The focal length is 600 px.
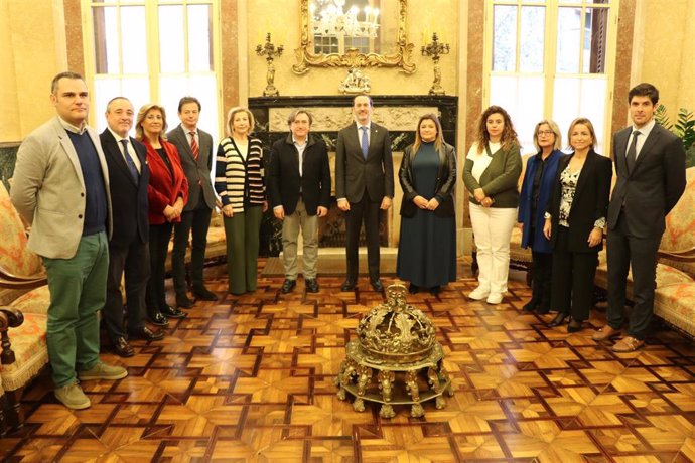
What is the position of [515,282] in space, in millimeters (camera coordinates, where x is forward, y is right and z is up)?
(5297, 1475, -447)

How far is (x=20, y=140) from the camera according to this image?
618cm

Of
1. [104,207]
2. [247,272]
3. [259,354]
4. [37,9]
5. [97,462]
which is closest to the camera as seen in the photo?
[97,462]

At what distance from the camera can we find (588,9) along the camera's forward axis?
636 centimetres

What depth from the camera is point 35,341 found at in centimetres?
287

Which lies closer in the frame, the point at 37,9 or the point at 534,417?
the point at 534,417

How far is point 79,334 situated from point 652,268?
3.24 m

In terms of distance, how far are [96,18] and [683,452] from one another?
6.29 meters

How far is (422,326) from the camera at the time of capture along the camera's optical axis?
2.98 metres

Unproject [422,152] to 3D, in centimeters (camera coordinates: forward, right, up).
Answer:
(468, 58, 61)

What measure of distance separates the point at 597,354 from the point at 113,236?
114 inches

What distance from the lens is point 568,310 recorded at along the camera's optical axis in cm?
411

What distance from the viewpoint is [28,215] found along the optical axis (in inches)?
109

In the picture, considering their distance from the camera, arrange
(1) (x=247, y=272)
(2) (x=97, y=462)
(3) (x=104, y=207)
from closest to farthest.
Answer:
(2) (x=97, y=462) → (3) (x=104, y=207) → (1) (x=247, y=272)

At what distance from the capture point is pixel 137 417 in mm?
2805

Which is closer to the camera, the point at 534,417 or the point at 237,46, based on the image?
the point at 534,417

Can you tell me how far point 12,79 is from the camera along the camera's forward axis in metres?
6.11

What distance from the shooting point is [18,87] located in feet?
20.2

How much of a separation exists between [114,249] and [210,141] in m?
1.44

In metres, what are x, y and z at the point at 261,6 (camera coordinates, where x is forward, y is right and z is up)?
(6.13, -0.88, 2.29)

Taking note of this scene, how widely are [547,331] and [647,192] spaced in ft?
3.66

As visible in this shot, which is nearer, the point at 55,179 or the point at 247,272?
the point at 55,179

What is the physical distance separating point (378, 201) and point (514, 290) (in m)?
1.36
